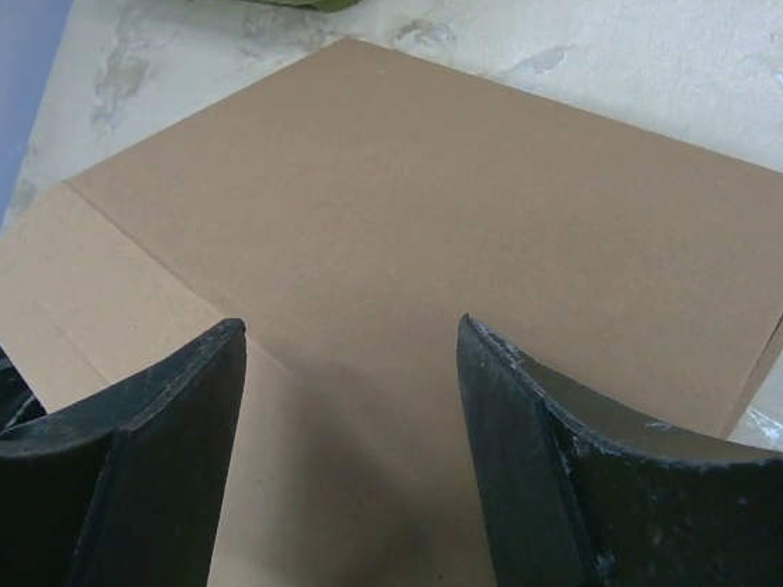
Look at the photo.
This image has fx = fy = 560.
Prompt: What is the Euclidean distance from the gripper fingertips to the paper box at (378, 194) in inches? Roughly is fine. Digits only.
Response: 3

